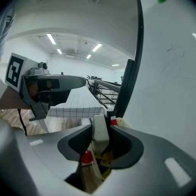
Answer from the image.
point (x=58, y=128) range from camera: 1.073 m
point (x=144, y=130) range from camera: 0.094 m
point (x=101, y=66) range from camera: 4.869 m
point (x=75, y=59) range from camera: 4.494 m
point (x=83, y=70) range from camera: 4.839 m
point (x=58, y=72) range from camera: 4.638 m
